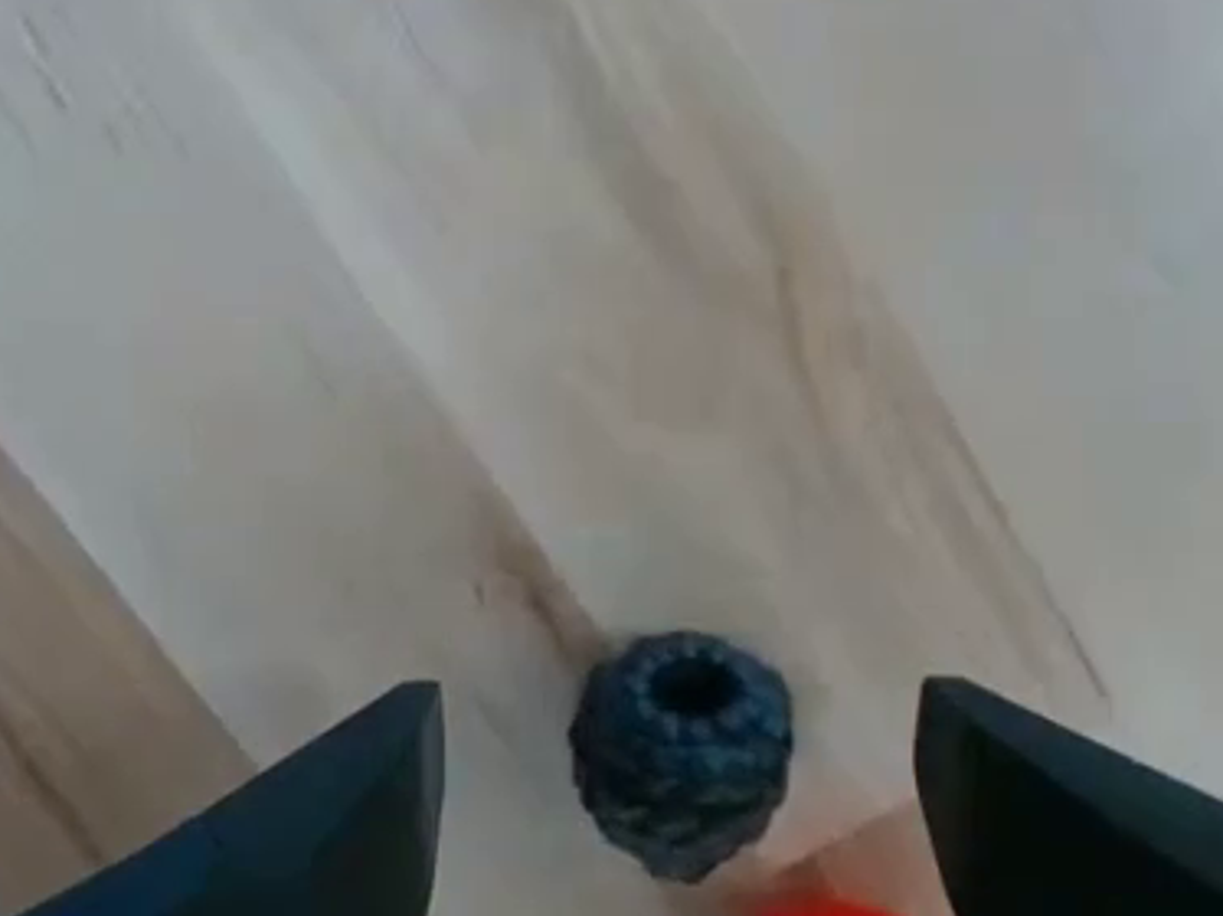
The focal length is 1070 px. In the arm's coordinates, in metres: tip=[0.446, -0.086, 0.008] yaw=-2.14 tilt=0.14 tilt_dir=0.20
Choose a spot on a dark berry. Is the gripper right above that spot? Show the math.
Dark berry: pixel (678, 754)
Where the gripper would land: (690, 728)
Offset right in the image ≈ -0.001 m
Offset up in the image ≈ -0.002 m
Image right, in the arm's axes = (cos(yaw), sin(yaw)) = (cos(-2.14), sin(-2.14)) = (-0.539, -0.842)
Image up, in the arm's axes = (-sin(yaw), cos(yaw)) = (0.842, -0.539)
Move = offset right × image right + offset up × image up = -0.001 × (-0.539, -0.842) + (-0.002) × (0.842, -0.539) = (-0.001, 0.002) m
Goal = tip + move = (0.446, -0.086) + (-0.001, 0.002) = (0.445, -0.084) m
Length of the move = √((-0.001)² + 0.002²) = 0.002 m
Lined up (within 0.02 m)? 0.002 < 0.02, so yes
